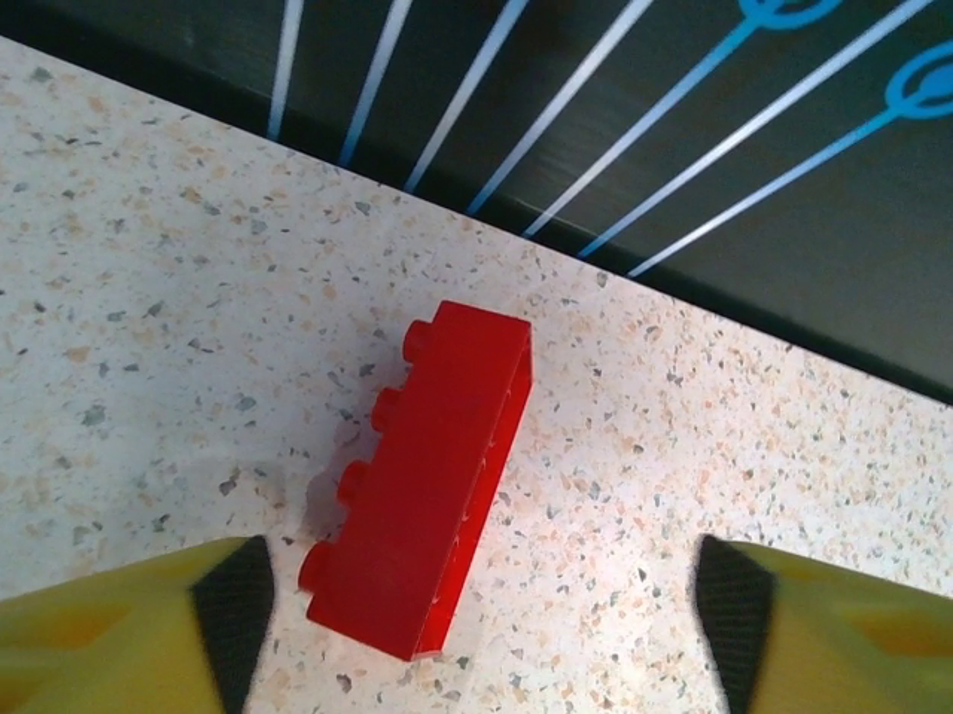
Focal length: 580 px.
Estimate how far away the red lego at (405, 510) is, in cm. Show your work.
True size ≈ 6.2 cm
Endpoints: (360, 641), (475, 308)
Size in the image = sqrt((475 - 360)^2 + (641 - 308)^2) = 352 px
Depth = focal length * true size / size in the image = 580 * 6.2 / 352 = 10.2 cm
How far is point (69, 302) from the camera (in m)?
0.12
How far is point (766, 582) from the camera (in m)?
0.07
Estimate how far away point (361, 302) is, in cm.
13.9
